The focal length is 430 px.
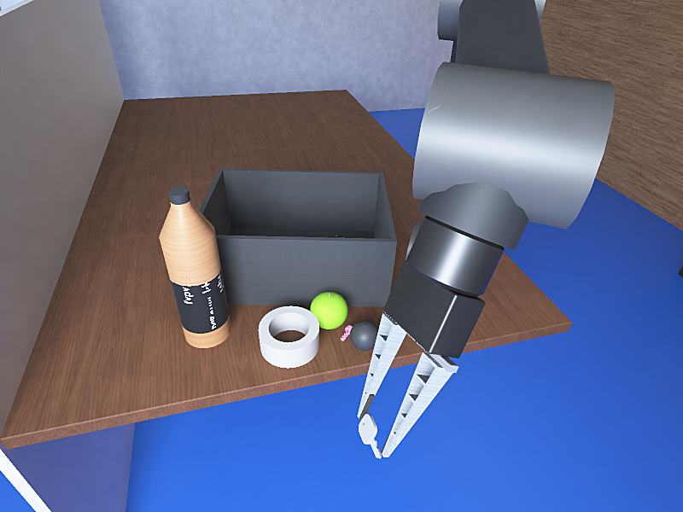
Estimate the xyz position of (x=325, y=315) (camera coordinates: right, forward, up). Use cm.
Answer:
(-3.0, 82.9, -11.3)

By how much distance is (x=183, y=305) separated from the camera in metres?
0.761

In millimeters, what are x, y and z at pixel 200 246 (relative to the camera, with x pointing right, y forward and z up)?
(-226, 693, 16)

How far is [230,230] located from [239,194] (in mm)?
106

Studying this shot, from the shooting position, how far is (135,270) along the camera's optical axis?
100.0 centimetres

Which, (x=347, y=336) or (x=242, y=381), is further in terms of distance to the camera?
(x=347, y=336)

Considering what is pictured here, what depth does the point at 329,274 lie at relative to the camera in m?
0.874

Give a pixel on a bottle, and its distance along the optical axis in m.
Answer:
(195,271), 0.714 m

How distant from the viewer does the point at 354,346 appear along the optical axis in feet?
2.687

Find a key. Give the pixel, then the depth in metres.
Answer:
(369, 433), 0.389 metres

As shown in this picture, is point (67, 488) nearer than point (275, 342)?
No

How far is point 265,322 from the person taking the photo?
814 millimetres

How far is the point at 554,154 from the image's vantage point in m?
0.278

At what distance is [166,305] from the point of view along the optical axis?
0.911 metres

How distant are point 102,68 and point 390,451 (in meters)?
1.805

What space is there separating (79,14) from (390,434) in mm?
1694

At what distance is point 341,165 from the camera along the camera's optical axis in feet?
4.872

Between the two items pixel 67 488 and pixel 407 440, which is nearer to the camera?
pixel 67 488

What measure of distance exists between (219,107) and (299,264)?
133.4 centimetres

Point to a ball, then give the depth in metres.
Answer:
(364, 335), 0.796 metres
